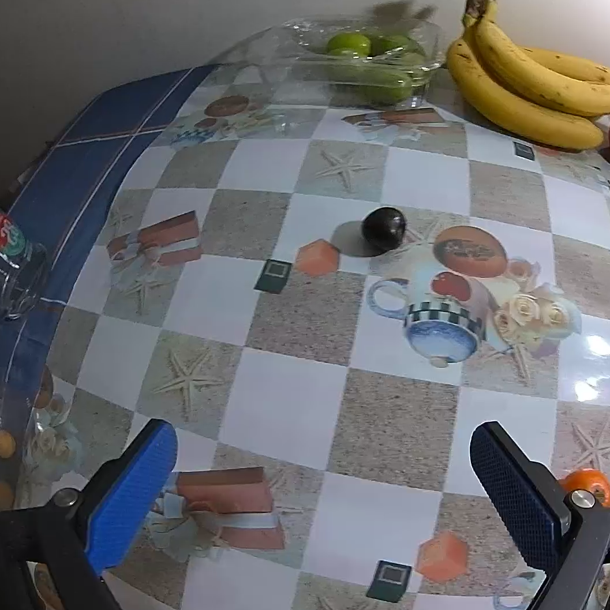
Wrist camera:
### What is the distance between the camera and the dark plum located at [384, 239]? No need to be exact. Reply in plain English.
From where the picture was taken, the dark plum located at [384, 239] is about 22 centimeters away.

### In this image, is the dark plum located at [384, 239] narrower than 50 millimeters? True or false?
true

